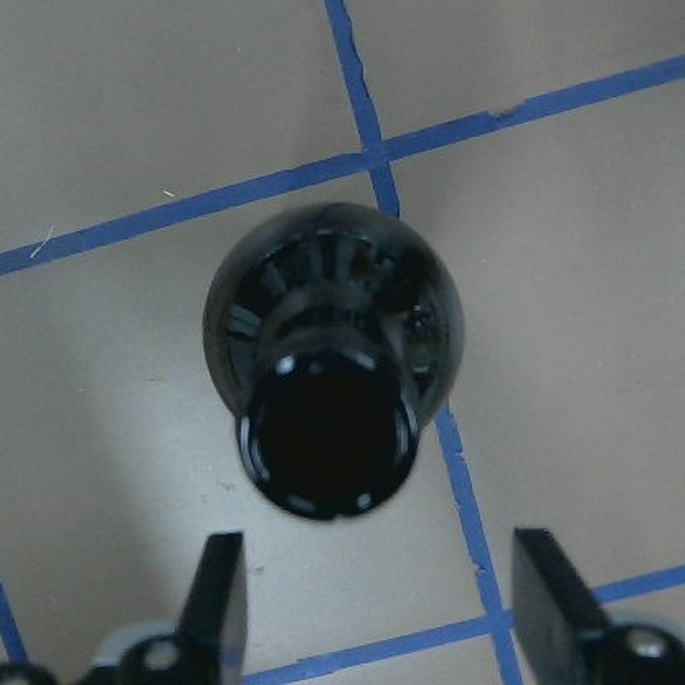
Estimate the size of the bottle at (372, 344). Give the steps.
Actual span ≈ 6.9 cm
Edges: (223, 399), (460, 313)
Span in the image = sqrt((460 - 223)^2 + (399 - 313)^2) = 252 px
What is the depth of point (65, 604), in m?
0.387
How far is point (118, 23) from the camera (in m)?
0.344
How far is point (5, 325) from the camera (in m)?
0.366
